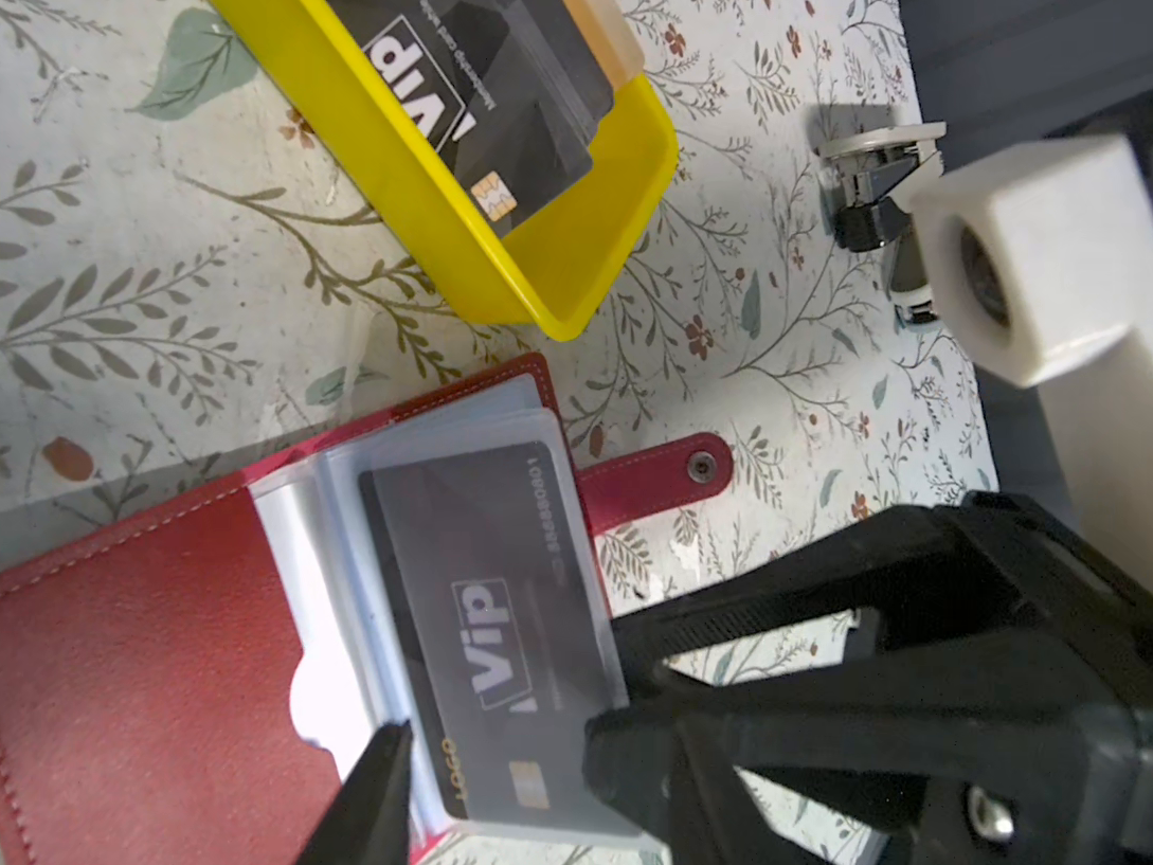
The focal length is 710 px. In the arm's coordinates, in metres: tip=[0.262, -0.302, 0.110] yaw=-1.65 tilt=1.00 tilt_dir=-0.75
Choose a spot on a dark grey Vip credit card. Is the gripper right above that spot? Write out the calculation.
Dark grey Vip credit card: pixel (484, 580)
Where the gripper would land: (262, 678)
Gap right in the picture ~ 0.023 m
Gap up in the picture ~ 0.019 m
Picture right, in the arm's axes = (cos(yaw), sin(yaw)) = (cos(-1.65), sin(-1.65)) = (-0.079, -0.997)
Picture up, in the arm's axes = (-sin(yaw), cos(yaw)) = (0.997, -0.079)
Move = gap right * picture right + gap up * picture up = 0.023 * (-0.079, -0.997) + 0.019 * (0.997, -0.079) = (0.017, -0.024) m
New position = tip + move = (0.262, -0.302) + (0.017, -0.024) = (0.279, -0.326) m
Length of the move = sqrt(0.017**2 + (-0.024)**2) = 0.029 m
Lined up (within 0.02 m)? 0.029 >= 0.02, so no
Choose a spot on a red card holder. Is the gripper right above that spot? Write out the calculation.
Red card holder: pixel (116, 660)
Where the gripper would land: (262, 678)
Gap right in the picture ~ -0.029 m
Gap up in the picture ~ 0.006 m
Picture right, in the arm's axes = (cos(yaw), sin(yaw)) = (cos(-1.65), sin(-1.65)) = (-0.079, -0.997)
Picture up, in the arm's axes = (-sin(yaw), cos(yaw)) = (0.997, -0.079)
Move = gap right * picture right + gap up * picture up = -0.029 * (-0.079, -0.997) + 0.006 * (0.997, -0.079) = (0.008, 0.028) m
New position = tip + move = (0.262, -0.302) + (0.008, 0.028) = (0.270, -0.274) m
Length of the move = sqrt(0.008**2 + 0.028**2) = 0.029 m
Lined up (within 0.02 m)? 0.029 >= 0.02, so no
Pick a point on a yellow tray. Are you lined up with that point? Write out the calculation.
Yellow tray: pixel (484, 263)
Where the gripper would land: (262, 678)
Gap right in the picture ~ 0.033 m
Gap up in the picture ~ 0.089 m
Picture right, in the arm's axes = (cos(yaw), sin(yaw)) = (cos(-1.65), sin(-1.65)) = (-0.079, -0.997)
Picture up, in the arm's axes = (-sin(yaw), cos(yaw)) = (0.997, -0.079)
Move = gap right * picture right + gap up * picture up = 0.033 * (-0.079, -0.997) + 0.089 * (0.997, -0.079) = (0.086, -0.040) m
New position = tip + move = (0.262, -0.302) + (0.086, -0.040) = (0.348, -0.342) m
Length of the move = sqrt(0.086**2 + (-0.040)**2) = 0.095 m
Lined up (within 0.02 m)? 0.095 >= 0.02, so no
